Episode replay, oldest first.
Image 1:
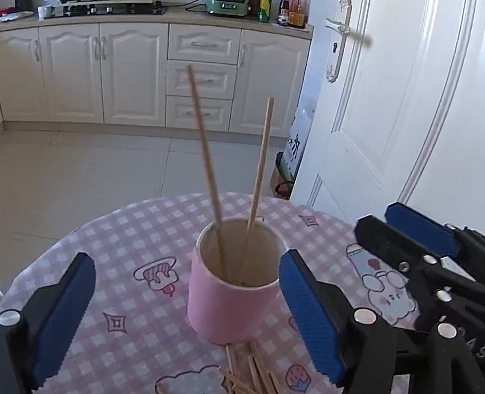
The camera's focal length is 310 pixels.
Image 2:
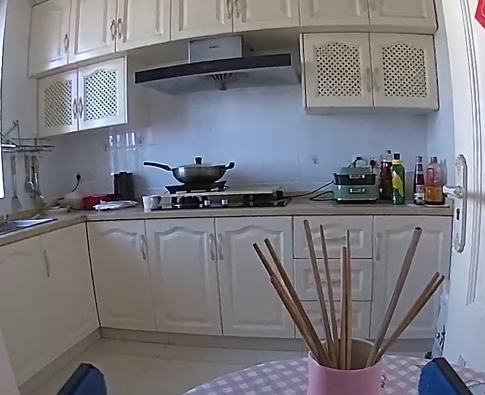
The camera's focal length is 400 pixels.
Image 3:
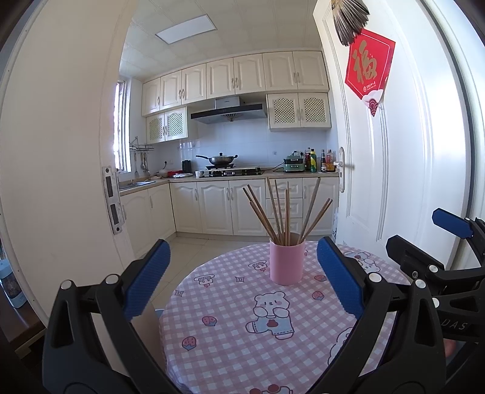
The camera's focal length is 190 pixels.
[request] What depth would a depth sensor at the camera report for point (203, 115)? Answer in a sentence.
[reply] It's roughly 2112 millimeters from the lens.
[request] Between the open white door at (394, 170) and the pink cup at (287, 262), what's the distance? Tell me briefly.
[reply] approx 493 millimeters
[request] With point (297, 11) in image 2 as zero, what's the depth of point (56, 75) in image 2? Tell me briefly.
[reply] 477 millimeters farther.
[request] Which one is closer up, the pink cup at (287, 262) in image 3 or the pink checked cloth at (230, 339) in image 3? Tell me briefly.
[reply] Closer: the pink checked cloth
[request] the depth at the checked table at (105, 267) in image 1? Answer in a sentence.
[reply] It's about 331 millimeters away.
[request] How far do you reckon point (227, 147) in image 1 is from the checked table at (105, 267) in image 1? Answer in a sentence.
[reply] I get 1636 millimeters.
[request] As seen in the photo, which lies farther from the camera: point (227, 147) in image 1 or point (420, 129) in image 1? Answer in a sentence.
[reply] Point (227, 147) in image 1 is further away.
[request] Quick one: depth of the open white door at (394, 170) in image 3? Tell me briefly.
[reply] Looks like 491 millimeters.
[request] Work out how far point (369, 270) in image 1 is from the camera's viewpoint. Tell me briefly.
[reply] 398 millimeters from the camera.
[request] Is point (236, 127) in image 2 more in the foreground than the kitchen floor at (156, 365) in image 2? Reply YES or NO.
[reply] NO
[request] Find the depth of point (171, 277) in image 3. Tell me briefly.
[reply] Approximately 1442 millimeters.
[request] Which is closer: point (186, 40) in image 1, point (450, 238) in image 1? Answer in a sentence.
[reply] Pretty sure it's point (450, 238) in image 1.
